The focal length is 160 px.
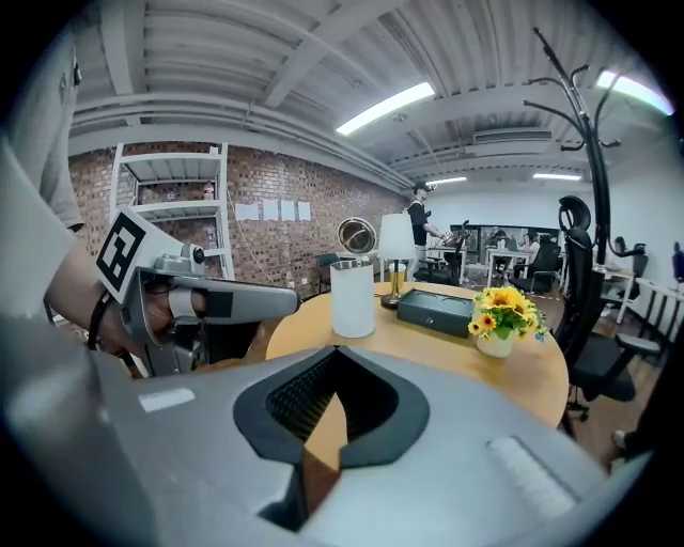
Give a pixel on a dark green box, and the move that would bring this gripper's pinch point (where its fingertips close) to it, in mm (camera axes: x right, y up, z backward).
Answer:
(433, 312), offset (299, -86, -349)

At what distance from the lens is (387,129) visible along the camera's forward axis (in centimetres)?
202.6

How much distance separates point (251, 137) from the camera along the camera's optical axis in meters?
1.70

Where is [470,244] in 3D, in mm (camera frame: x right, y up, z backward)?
(4075, 745, -4211)

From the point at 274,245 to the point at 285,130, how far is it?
161.1 centimetres

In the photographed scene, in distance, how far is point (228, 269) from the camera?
1275mm

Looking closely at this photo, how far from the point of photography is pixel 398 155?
127.10 inches

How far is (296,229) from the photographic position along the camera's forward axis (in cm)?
242.5

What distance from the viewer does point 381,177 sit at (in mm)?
3855

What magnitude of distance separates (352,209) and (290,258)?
67.34 inches

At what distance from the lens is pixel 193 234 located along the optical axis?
1455 mm

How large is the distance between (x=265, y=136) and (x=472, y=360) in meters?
2.97

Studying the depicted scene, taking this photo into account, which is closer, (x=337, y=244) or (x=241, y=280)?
(x=241, y=280)

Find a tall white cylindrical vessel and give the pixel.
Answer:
(352, 300)

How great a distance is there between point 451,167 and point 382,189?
215.7cm

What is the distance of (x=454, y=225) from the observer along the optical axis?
4123mm

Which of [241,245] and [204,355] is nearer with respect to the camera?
[204,355]

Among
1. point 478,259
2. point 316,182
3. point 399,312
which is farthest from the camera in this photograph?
point 478,259

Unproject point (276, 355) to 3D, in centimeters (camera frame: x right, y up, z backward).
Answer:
(-17.3, -23.8, -39.2)
